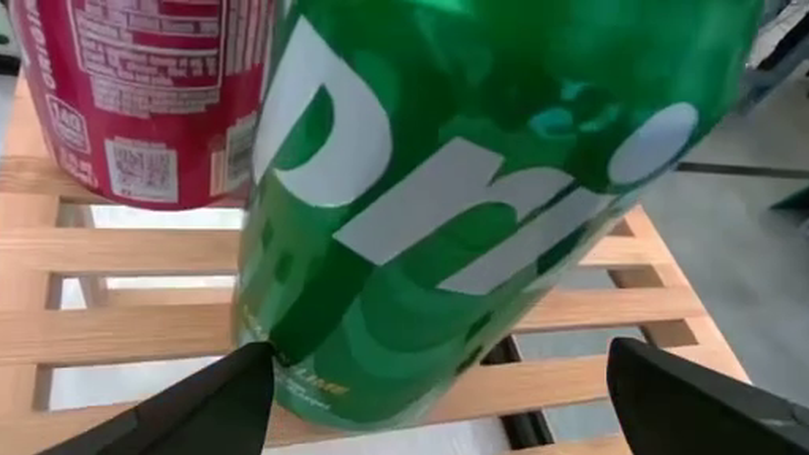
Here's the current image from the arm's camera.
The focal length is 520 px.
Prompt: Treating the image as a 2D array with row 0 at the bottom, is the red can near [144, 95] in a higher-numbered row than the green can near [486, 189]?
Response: yes

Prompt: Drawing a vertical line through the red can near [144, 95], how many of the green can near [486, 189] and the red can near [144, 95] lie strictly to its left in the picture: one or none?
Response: none

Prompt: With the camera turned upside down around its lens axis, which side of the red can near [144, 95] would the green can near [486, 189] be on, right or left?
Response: left

